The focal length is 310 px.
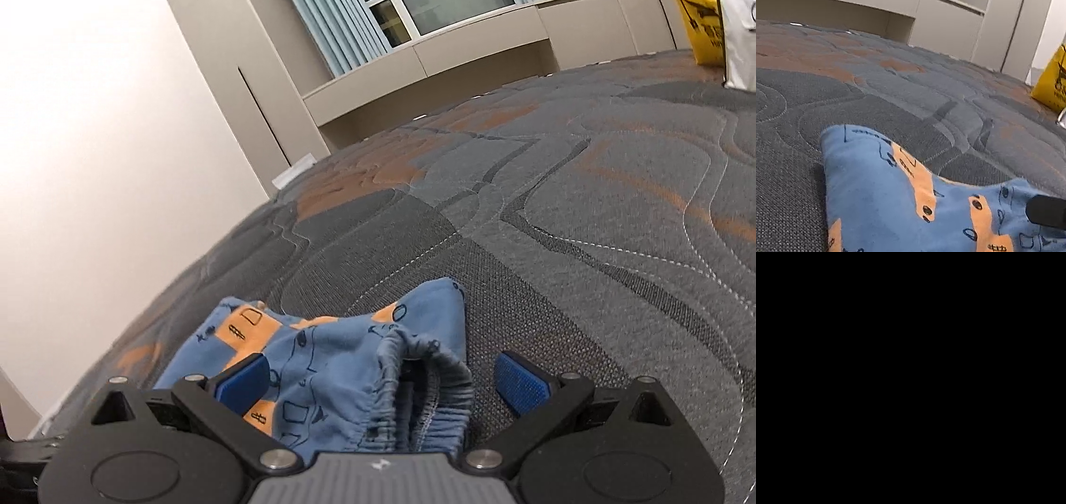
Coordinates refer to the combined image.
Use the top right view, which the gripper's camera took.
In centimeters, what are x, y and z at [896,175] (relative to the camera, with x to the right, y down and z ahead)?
(-0.8, 2.7, 17.1)

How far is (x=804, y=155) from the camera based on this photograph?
0.823 ft

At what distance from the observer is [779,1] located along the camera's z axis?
172.9 cm

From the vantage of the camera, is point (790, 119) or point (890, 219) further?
point (790, 119)

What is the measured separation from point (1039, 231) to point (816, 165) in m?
0.178

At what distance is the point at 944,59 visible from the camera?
1275 mm

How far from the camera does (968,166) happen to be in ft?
1.103

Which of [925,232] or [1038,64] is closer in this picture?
[925,232]

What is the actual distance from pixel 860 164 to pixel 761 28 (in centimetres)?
95.5

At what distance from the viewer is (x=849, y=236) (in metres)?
0.133

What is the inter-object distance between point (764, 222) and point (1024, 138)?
488 millimetres

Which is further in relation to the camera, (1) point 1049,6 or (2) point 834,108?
(1) point 1049,6

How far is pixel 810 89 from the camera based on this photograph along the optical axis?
423 mm

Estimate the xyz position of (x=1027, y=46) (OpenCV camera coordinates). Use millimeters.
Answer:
(886, -617, 2159)

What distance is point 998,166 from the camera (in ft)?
1.207

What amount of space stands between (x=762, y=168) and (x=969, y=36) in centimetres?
196.9

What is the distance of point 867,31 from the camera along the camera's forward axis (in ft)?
6.662

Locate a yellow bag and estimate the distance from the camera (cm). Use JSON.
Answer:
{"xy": [1063, 78], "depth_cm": 93.8}
